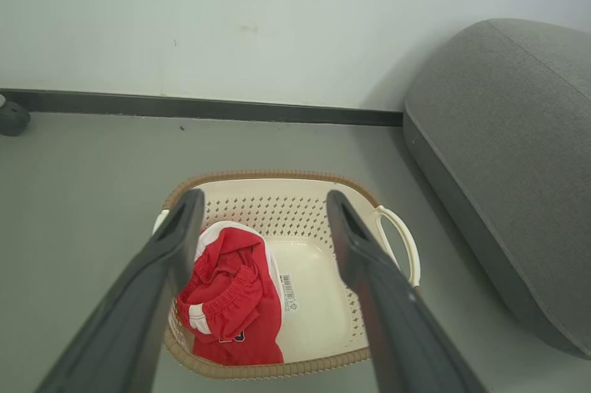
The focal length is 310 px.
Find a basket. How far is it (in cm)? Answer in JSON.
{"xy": [267, 199], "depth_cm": 45.7}
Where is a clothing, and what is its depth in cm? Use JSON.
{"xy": [228, 300], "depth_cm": 35.8}
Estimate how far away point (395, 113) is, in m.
0.77
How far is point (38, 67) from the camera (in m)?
0.54
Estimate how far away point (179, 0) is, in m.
0.50
